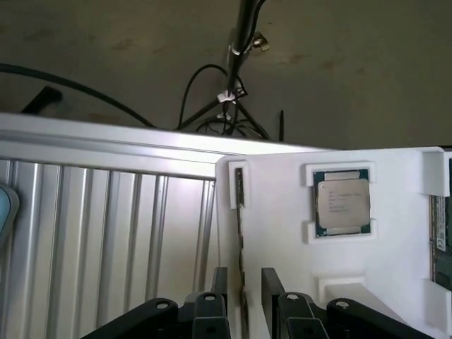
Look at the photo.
Looking at the picture, what's the actual width of the processor chip at (x=342, y=195) (inches)?
Answer:
1.7 inches
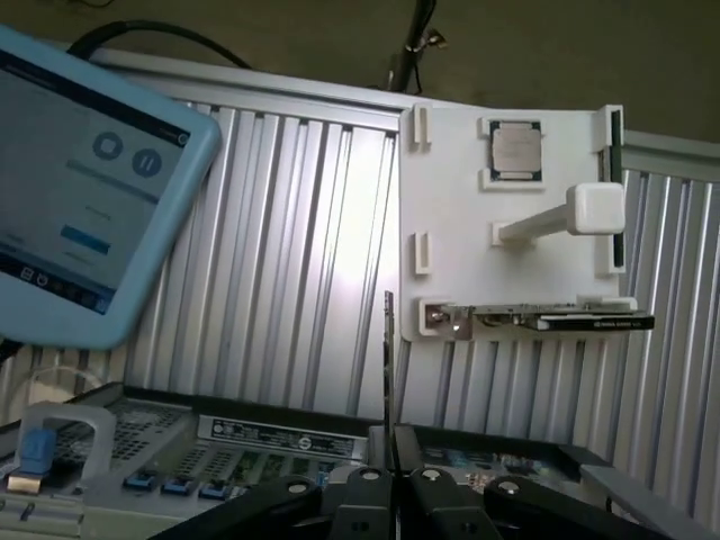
Looking at the picture, what's the actual width of the square silver processor chip (inches)?
Answer:
1.7 inches
